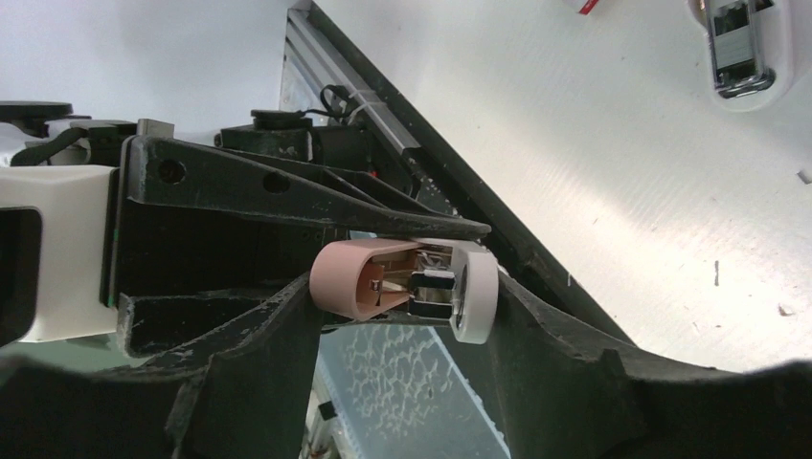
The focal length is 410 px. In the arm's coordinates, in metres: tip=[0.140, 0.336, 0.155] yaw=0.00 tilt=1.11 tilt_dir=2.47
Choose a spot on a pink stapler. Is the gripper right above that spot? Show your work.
Pink stapler: pixel (402, 290)
Where the gripper would land: (634, 218)
Gap right in the picture ≈ 0.002 m
Gap up in the picture ≈ -0.004 m
Picture right, in the arm's axes = (cos(yaw), sin(yaw)) = (cos(0.00), sin(0.00)) = (1.000, 0.000)
Picture up, in the arm's axes = (-sin(yaw), cos(yaw)) = (0.000, 1.000)
Move = gap right * picture right + gap up * picture up = 0.002 * (1.000, 0.000) + (-0.004) * (0.000, 1.000) = (0.002, -0.004) m
Goal = tip + move = (0.140, 0.336) + (0.002, -0.004) = (0.142, 0.332) m
Length of the move = sqrt(0.002^2 + (-0.004)^2) = 0.004 m
Lined up (within 0.02 m)? 0.004 < 0.02, so yes
